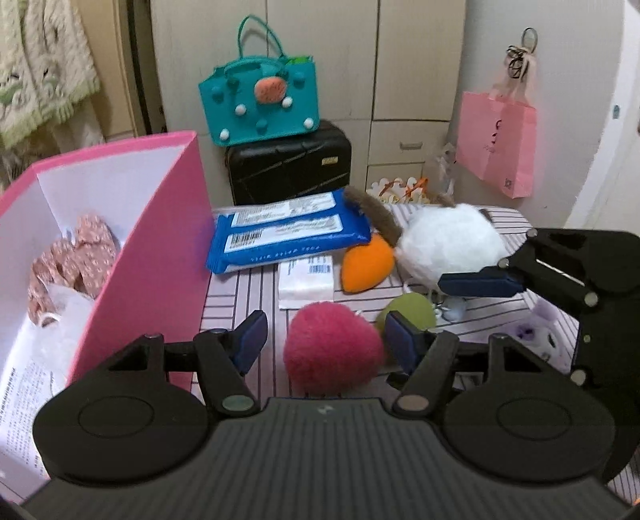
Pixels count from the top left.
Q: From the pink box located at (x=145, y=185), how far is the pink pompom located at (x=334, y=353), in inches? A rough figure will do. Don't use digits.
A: Eight inches
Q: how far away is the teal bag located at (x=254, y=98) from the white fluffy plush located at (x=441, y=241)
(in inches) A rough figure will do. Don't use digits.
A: Twenty-five inches
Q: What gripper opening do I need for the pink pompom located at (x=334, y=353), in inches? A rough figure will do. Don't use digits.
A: Two inches
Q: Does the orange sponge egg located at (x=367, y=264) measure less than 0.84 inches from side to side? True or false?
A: False
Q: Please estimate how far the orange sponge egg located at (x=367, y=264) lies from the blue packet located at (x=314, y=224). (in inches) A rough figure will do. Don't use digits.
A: Two inches
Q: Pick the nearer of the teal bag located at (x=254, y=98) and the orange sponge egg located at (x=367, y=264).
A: The orange sponge egg
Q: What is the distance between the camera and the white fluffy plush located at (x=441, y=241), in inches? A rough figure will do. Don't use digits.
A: Eight inches
